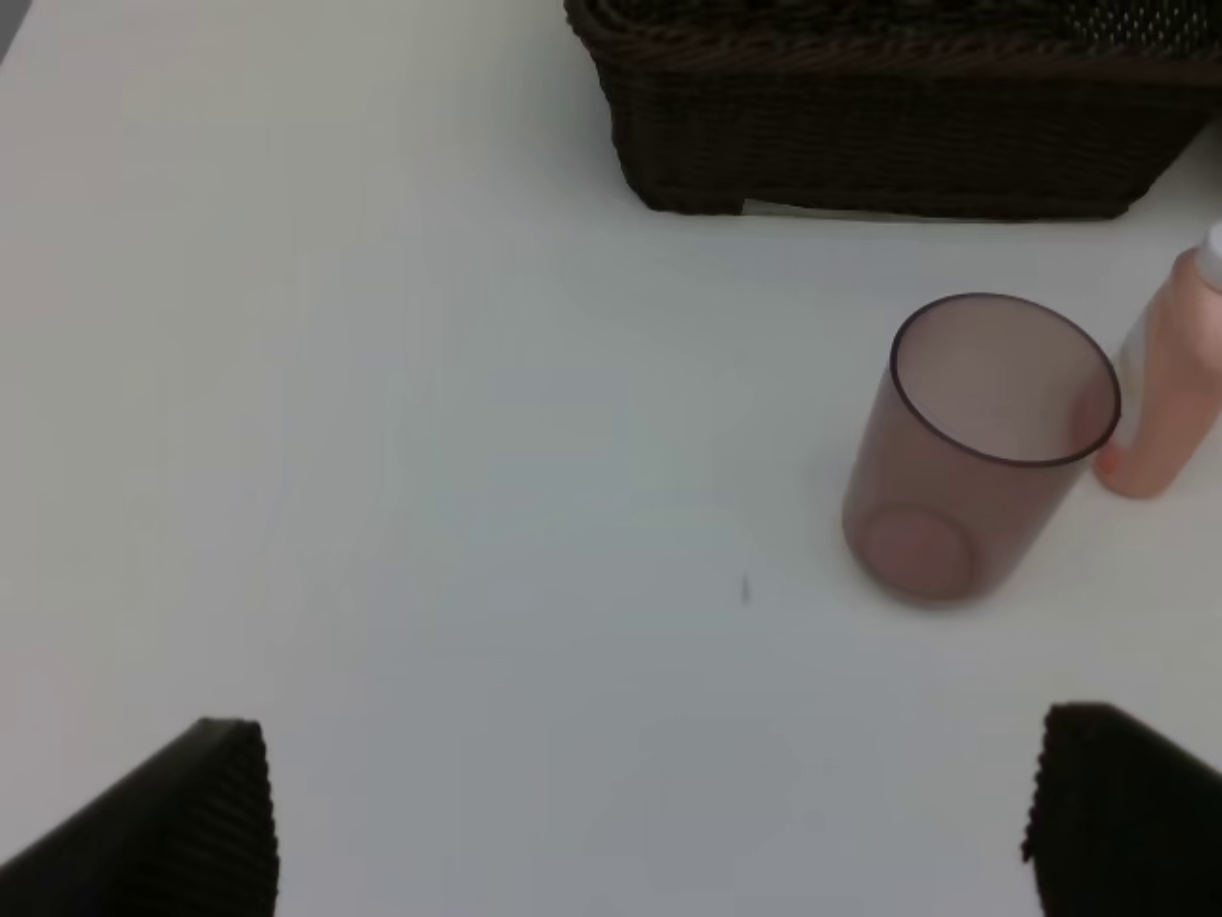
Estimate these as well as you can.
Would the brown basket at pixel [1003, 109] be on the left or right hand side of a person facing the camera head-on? left
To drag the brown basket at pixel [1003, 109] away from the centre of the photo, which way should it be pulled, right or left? right
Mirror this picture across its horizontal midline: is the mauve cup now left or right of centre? right
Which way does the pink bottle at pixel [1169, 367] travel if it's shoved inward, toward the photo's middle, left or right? left
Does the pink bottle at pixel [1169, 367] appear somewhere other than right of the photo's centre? no
